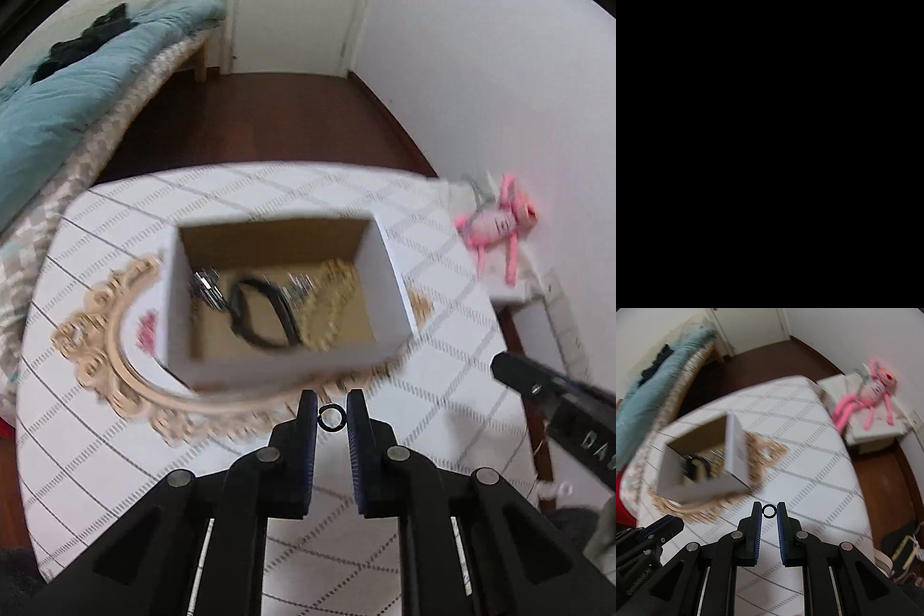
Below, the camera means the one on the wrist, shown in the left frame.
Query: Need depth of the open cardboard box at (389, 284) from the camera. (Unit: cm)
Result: It's about 23.0 cm away.
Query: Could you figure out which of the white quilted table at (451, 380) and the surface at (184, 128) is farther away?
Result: The surface at (184, 128), I'd say.
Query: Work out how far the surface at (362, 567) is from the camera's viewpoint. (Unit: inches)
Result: That's 6.7 in.
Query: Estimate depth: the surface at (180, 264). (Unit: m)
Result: About 0.226 m from the camera.
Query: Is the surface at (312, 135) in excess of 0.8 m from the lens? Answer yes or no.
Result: yes
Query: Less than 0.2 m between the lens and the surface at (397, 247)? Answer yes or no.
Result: no
